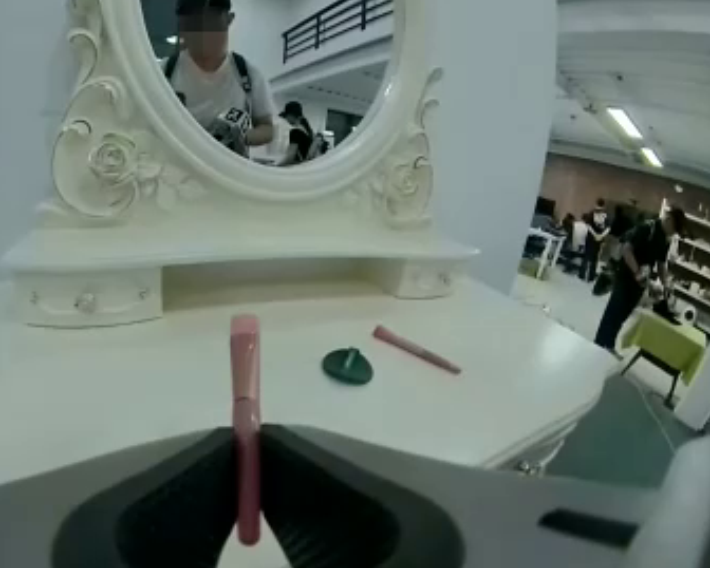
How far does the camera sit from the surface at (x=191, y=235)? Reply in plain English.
Measured from the camera, the surface at (x=191, y=235) is 38.5 centimeters away.

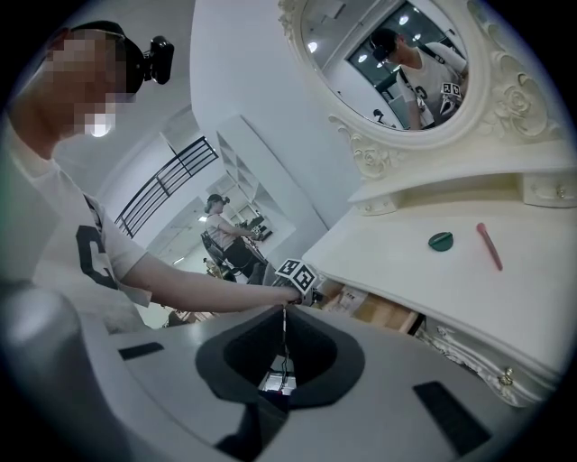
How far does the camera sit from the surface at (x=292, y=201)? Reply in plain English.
Measured from the camera, the surface at (x=292, y=201) is 113.0 centimeters away.

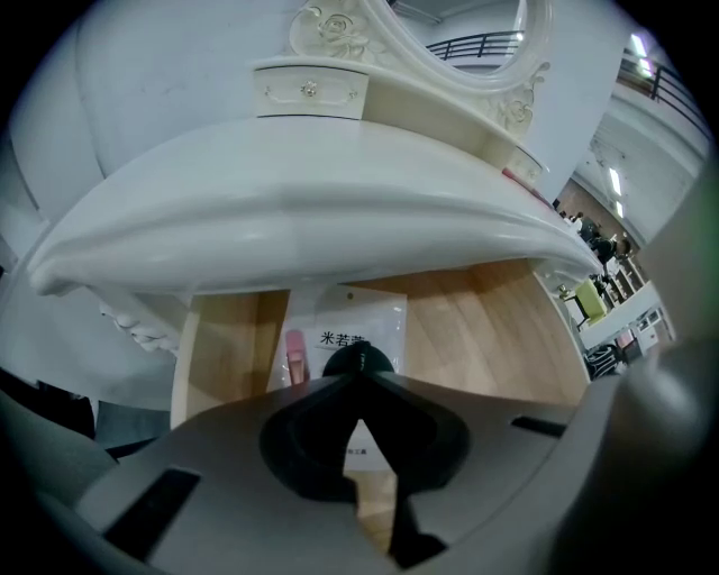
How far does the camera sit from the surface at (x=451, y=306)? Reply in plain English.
Measured from the camera, the surface at (x=451, y=306) is 19.5 centimeters away.

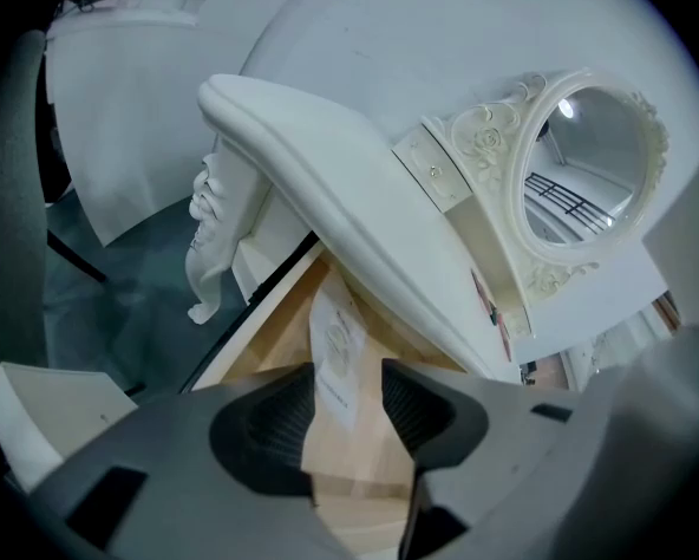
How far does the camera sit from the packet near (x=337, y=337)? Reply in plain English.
Measured from the camera, the packet near (x=337, y=337) is 20.9 centimeters away.

